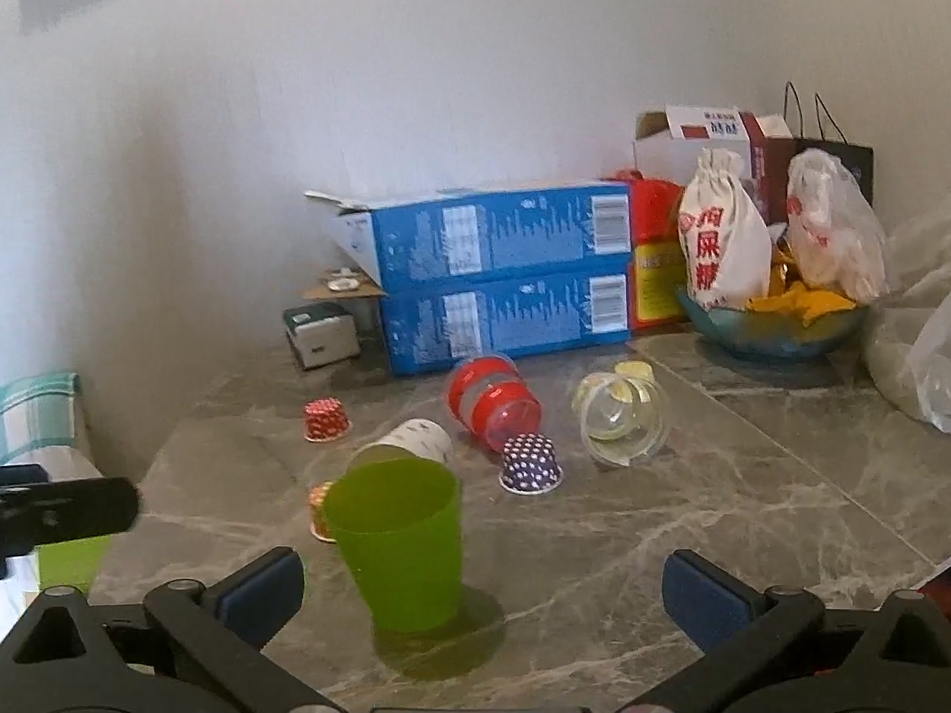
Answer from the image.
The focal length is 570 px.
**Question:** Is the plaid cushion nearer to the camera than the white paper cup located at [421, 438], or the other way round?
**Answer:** white paper cup

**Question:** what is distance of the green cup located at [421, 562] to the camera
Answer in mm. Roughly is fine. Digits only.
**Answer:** 284

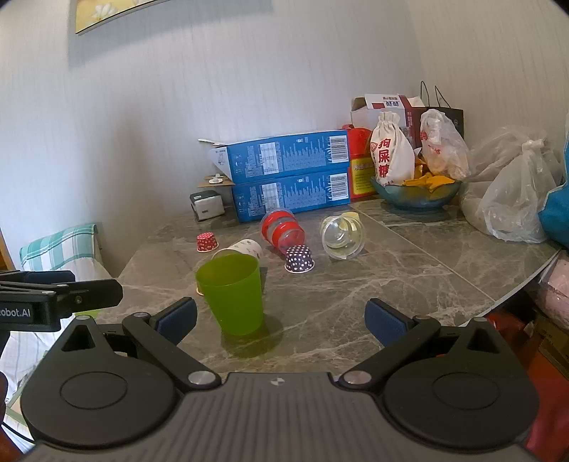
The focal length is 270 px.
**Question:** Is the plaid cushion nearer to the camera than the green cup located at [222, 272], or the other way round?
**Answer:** green cup

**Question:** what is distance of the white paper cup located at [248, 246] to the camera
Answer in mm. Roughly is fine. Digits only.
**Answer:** 415

